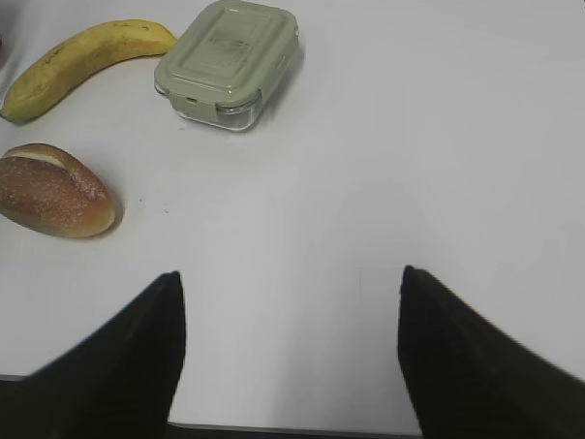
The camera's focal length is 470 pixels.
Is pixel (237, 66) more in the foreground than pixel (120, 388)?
No.
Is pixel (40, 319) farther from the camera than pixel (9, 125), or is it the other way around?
pixel (9, 125)
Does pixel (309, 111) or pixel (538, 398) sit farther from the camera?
pixel (309, 111)
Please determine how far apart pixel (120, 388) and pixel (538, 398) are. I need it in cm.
6.5
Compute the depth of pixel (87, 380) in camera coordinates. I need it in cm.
7.5
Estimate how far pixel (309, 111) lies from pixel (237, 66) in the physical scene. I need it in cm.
8.6
